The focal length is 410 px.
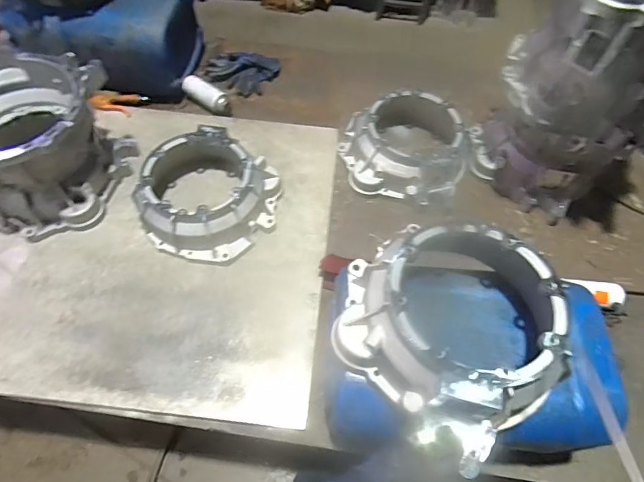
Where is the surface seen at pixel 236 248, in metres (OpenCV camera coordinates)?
(-0.197, 0.018, 0.948)

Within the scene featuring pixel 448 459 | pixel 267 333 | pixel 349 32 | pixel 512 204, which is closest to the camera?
pixel 448 459

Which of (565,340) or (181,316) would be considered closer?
(565,340)

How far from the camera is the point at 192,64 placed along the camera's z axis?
120.5 cm

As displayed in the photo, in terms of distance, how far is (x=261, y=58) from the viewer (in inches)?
48.50

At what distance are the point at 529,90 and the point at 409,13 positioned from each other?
1.429m

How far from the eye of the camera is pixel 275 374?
2.787ft

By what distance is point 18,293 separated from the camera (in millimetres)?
891

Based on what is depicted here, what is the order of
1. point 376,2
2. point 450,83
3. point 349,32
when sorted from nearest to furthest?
point 450,83, point 349,32, point 376,2

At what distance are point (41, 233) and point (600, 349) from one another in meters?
1.133

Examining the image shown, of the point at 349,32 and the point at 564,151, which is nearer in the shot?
the point at 564,151

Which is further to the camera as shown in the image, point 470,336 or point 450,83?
point 450,83

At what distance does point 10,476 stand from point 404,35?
1.991 metres

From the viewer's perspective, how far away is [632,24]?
633 mm

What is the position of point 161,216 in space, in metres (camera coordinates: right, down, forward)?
(-0.344, -0.053, 0.888)

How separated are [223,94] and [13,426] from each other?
43.10 inches

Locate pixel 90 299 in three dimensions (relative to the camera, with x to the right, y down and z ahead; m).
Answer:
(-0.504, 0.127, 0.901)

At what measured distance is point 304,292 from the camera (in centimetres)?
91.3

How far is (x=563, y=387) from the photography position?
680 millimetres

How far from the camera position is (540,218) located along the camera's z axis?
1035 millimetres

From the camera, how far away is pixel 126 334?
2.826 feet

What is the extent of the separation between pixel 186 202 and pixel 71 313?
345 mm

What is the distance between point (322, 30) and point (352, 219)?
1.053m
